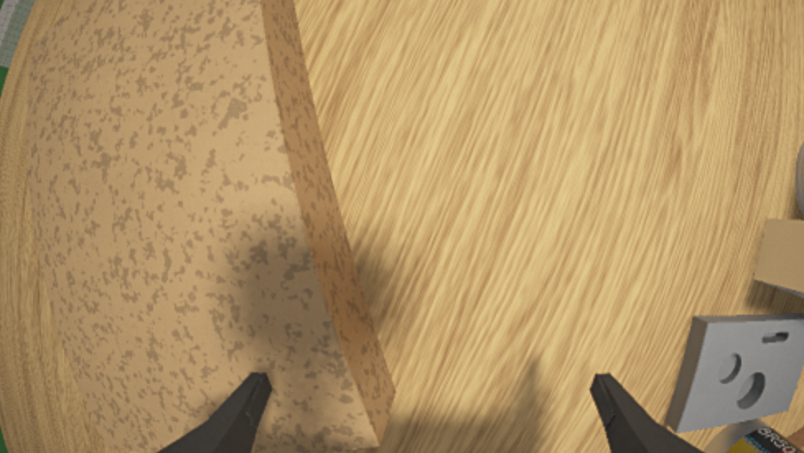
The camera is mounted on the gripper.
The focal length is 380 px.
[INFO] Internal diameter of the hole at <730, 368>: 16 mm
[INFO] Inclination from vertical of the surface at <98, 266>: 90°
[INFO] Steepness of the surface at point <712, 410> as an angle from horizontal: 0°
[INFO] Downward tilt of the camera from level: 82°
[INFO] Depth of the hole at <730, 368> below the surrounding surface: 5 mm
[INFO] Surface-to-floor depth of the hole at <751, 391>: 10 mm
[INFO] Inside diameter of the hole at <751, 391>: 21 mm
